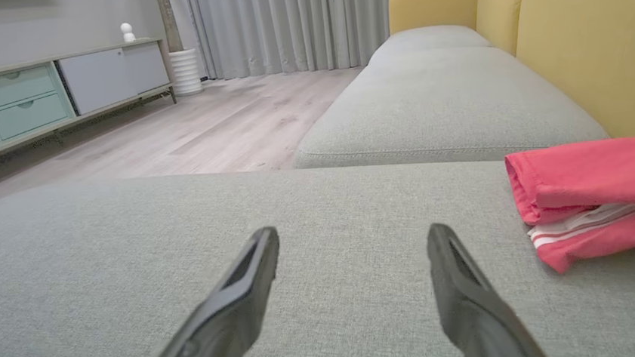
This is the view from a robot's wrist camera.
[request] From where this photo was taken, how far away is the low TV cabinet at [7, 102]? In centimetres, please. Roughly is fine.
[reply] 193 centimetres
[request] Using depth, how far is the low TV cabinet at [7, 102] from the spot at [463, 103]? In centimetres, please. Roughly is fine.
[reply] 220 centimetres
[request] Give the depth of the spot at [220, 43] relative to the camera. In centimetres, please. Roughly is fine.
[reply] 400 centimetres
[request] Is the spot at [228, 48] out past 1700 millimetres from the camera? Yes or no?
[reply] yes
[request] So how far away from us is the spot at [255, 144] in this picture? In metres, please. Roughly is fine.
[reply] 1.86 metres
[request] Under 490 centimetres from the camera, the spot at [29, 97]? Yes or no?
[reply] yes
